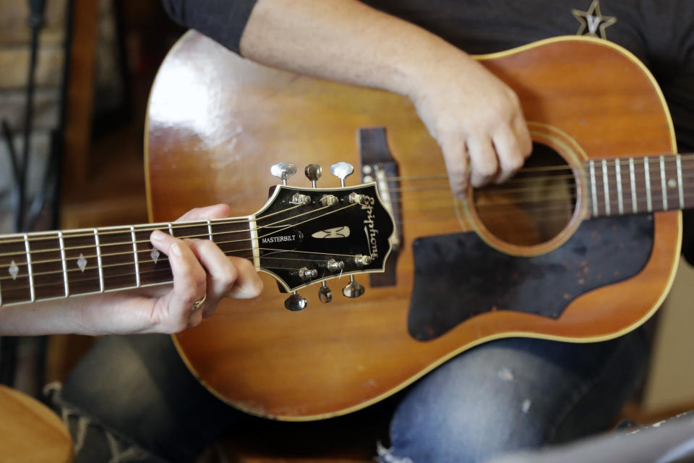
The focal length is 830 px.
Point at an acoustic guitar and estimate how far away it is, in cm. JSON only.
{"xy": [440, 240], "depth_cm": 79.4}
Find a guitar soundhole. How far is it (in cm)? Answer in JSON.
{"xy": [530, 200], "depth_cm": 84.5}
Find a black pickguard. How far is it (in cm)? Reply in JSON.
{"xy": [520, 278], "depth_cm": 81.1}
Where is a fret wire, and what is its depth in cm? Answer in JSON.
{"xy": [30, 268], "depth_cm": 60.4}
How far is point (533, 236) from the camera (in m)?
0.854
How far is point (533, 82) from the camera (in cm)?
81.1
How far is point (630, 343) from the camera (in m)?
0.863
